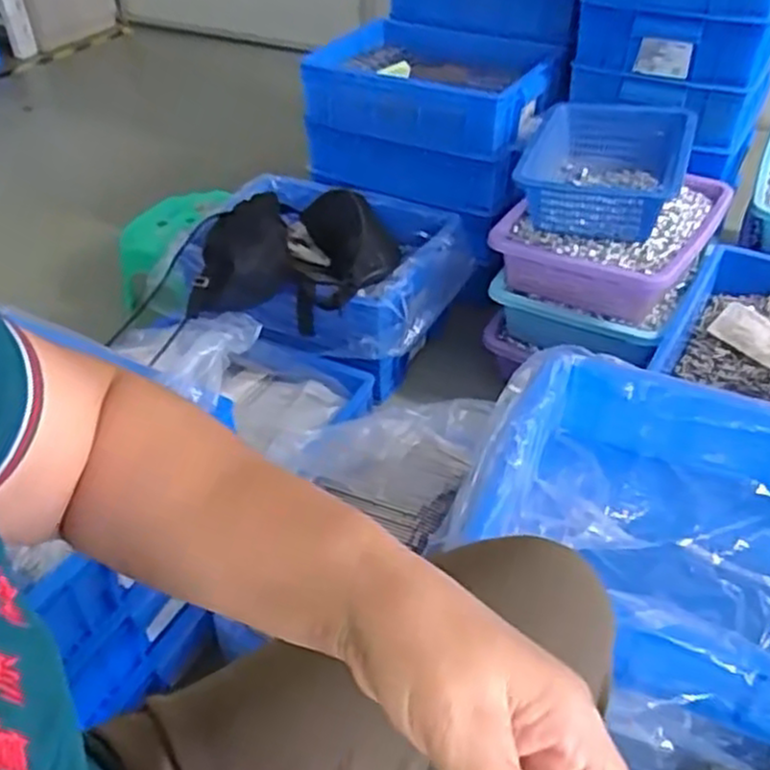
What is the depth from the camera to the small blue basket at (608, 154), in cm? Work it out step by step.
Edge pixels: (512, 173), (686, 173)
True size across the view ~ 27.9 cm
Size in the image = 686 - 512 = 174 px
Focal length ~ 740 px
Distance = focal length * true size / size in the image = 740 * 27.9 / 174 = 118.7 cm
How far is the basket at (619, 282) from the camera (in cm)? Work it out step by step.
Edge pixels: (488, 238), (732, 199)
True size across the view ~ 40.8 cm
Size in the image = sqrt((732 - 488)**2 + (238 - 199)**2) = 247 px
Distance = focal length * true size / size in the image = 740 * 40.8 / 247 = 122.2 cm
